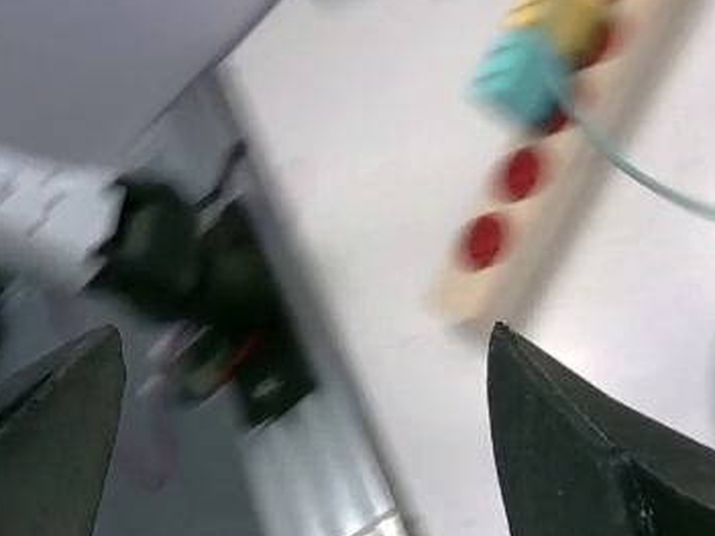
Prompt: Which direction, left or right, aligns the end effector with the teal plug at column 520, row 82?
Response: right

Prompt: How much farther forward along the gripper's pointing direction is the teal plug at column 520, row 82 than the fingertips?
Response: 27.3cm

